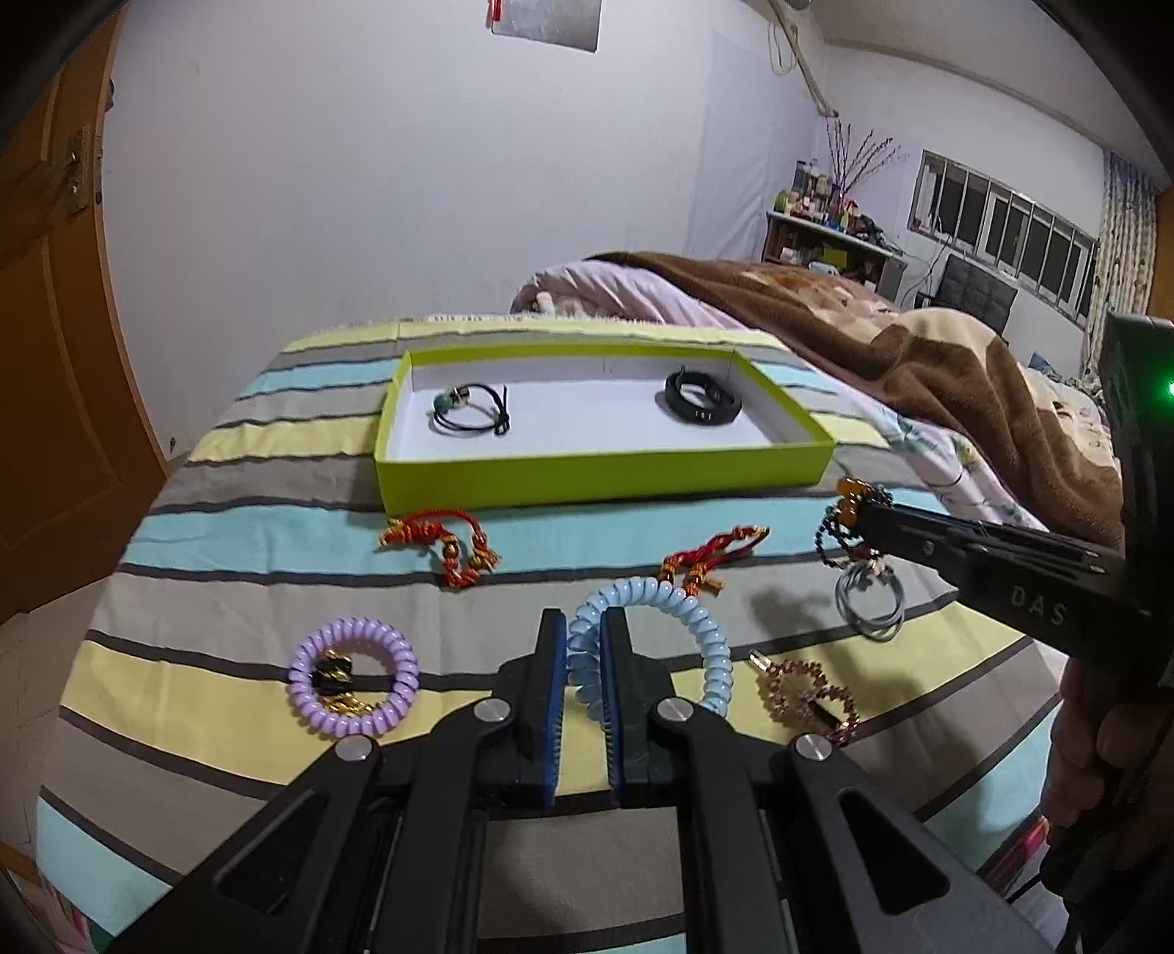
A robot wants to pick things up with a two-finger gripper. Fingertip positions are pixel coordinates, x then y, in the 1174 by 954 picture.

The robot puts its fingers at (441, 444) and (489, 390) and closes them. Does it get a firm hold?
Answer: Yes

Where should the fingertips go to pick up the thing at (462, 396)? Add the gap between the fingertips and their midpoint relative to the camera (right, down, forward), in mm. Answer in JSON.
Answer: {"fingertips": [[419, 418], [522, 410]], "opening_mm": 71, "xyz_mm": [-74, -61, 297]}

